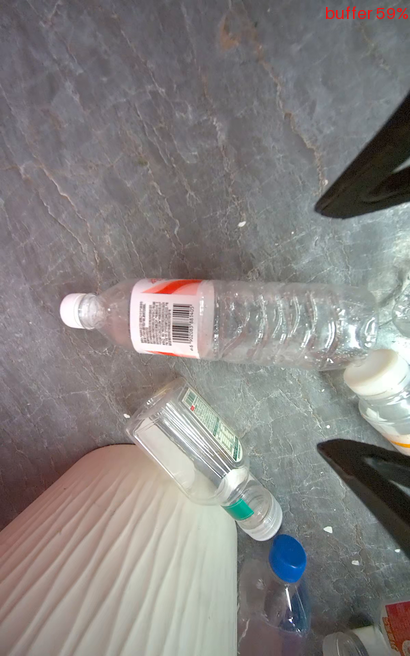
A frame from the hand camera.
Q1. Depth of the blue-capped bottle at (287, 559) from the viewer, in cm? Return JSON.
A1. {"value_cm": 21.8}

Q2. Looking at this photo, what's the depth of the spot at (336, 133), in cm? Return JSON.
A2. {"value_cm": 17.0}

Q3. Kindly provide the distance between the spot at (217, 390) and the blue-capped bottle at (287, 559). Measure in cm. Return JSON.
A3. {"value_cm": 16.8}

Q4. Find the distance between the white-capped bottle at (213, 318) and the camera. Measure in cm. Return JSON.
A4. {"value_cm": 16.1}

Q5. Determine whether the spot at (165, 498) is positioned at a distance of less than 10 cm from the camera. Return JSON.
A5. {"value": false}

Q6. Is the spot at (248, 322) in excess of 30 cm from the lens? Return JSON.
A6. {"value": false}

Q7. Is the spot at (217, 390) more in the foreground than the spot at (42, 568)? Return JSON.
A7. {"value": false}

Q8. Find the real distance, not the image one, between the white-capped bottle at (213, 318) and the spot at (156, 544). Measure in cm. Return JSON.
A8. {"value_cm": 18.0}

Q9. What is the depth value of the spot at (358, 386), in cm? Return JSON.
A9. {"value_cm": 17.1}

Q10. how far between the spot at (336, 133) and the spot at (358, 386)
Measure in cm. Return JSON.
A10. {"value_cm": 18.8}

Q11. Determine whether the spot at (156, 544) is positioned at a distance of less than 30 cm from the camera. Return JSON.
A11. {"value": true}

